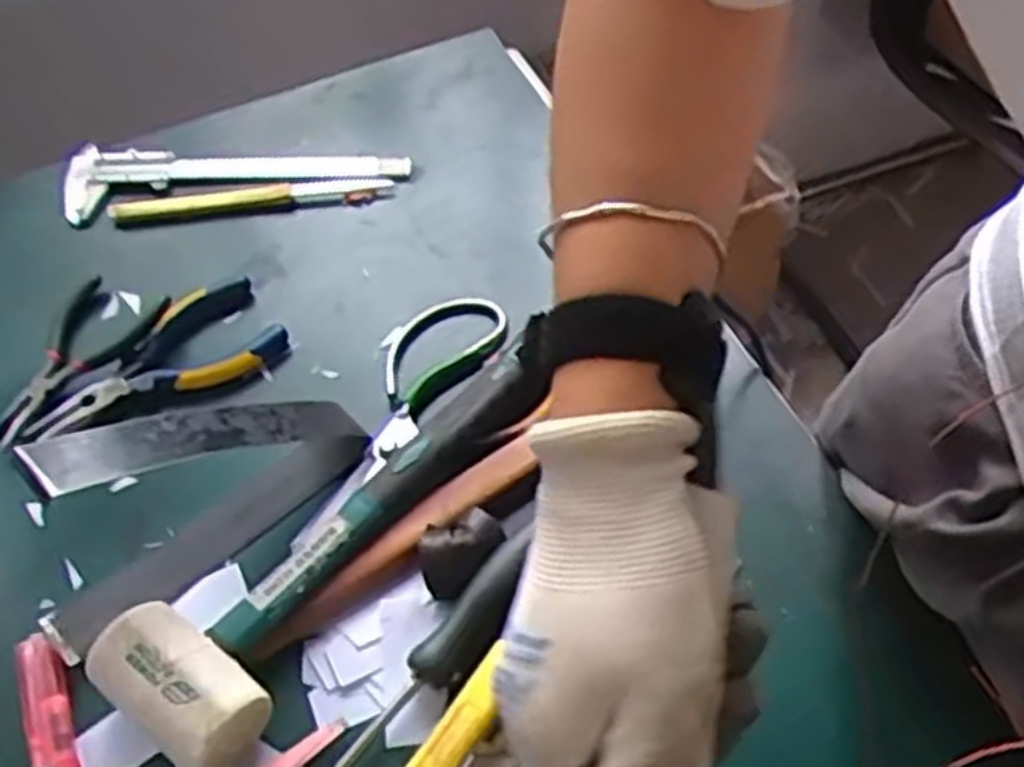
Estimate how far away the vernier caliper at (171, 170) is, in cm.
67.9
